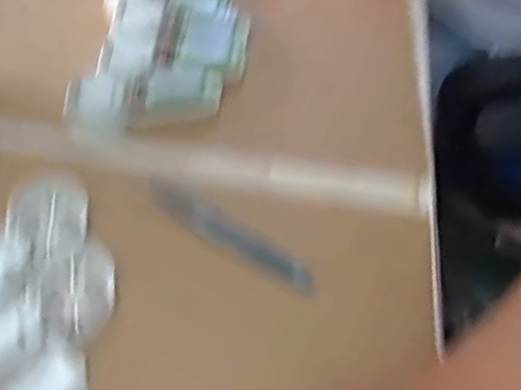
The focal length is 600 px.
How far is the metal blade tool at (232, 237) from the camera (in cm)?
37.1
